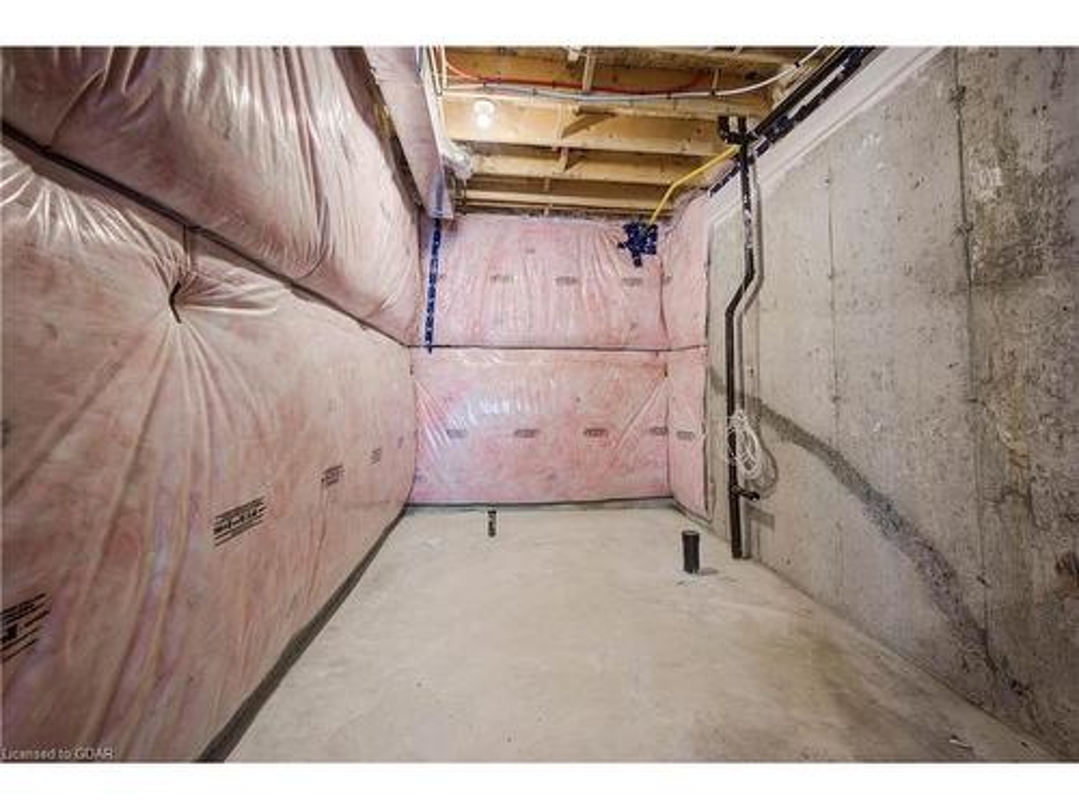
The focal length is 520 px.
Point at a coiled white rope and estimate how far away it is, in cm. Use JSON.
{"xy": [745, 445], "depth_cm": 307.2}
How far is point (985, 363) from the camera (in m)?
1.845
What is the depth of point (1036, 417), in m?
1.714
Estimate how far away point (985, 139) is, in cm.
183.9
